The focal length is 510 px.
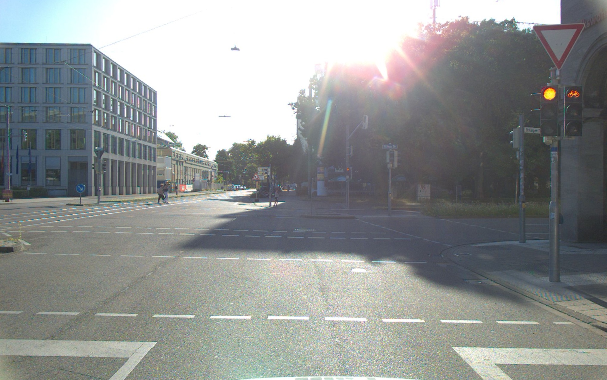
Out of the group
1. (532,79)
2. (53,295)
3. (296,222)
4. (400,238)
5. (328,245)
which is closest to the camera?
(53,295)

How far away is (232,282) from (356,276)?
91.2 inches

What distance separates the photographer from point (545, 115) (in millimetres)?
8515

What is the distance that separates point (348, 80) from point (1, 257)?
42.3 m

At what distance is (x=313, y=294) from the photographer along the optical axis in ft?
25.6

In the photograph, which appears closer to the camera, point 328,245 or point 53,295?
point 53,295

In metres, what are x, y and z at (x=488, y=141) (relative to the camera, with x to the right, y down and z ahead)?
(15.34, -3.67, 43.48)

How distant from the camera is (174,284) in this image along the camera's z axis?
27.2 ft

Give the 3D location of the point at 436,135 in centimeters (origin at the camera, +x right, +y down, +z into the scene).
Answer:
(1064, -407, 4251)

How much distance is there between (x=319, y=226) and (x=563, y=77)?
989cm

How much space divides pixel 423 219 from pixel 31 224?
16.4m

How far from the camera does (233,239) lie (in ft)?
49.8

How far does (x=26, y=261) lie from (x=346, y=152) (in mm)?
31955

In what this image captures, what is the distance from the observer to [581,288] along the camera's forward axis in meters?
7.98

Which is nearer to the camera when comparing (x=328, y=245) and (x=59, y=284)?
(x=59, y=284)

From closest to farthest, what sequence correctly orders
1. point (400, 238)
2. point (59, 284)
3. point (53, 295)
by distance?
point (53, 295) → point (59, 284) → point (400, 238)

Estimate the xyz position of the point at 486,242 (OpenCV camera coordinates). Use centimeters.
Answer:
(528, 156, 1515)

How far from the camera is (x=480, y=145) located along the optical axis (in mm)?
42885

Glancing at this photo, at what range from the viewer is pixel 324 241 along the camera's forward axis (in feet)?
50.1

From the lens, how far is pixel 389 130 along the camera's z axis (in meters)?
42.9

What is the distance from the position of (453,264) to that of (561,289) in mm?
3249

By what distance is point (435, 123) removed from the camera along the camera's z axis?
138ft

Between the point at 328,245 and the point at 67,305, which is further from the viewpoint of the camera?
the point at 328,245
